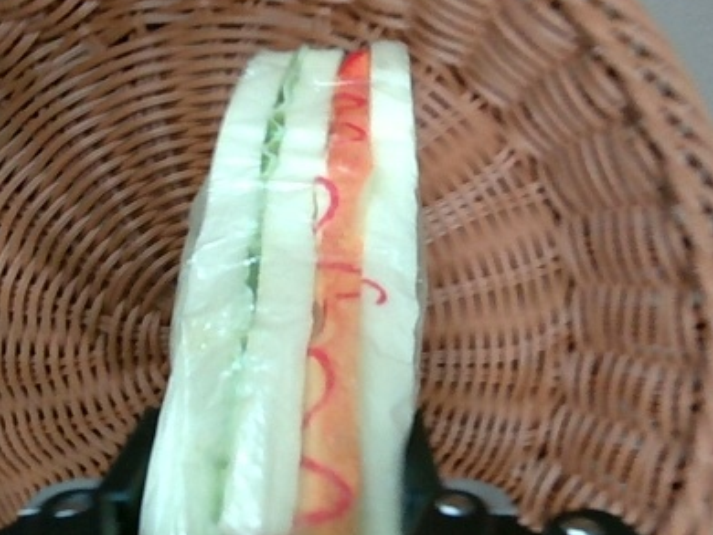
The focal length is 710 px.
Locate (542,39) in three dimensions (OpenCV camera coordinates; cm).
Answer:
(4.9, -6.1, 18.6)

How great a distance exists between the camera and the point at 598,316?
0.736 feet

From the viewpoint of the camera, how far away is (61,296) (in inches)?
8.92

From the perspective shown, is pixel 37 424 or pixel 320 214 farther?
pixel 37 424

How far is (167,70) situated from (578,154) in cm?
12.6

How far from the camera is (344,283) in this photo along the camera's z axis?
5.93 inches

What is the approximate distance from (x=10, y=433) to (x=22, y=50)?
0.409 ft

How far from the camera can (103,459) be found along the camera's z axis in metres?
0.24

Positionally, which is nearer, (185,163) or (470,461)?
(185,163)

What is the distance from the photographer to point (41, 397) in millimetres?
232

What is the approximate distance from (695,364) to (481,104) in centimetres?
9.7

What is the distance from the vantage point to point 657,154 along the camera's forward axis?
0.602ft

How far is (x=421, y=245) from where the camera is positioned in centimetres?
16.7

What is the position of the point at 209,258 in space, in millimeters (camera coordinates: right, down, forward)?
(-32, -2, 152)

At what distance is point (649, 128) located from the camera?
0.589ft

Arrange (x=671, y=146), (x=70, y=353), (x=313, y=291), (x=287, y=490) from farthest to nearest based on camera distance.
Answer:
(x=70, y=353)
(x=671, y=146)
(x=313, y=291)
(x=287, y=490)

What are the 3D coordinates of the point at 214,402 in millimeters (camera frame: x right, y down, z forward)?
(-25, 24, 128)

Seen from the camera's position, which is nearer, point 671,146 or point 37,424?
point 671,146

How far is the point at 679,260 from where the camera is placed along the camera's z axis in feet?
0.63

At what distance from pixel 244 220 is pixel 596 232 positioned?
11.2 centimetres

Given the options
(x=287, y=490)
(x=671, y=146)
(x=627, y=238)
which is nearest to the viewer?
(x=287, y=490)

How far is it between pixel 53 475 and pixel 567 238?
0.19 meters

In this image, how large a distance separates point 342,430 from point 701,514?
0.13m
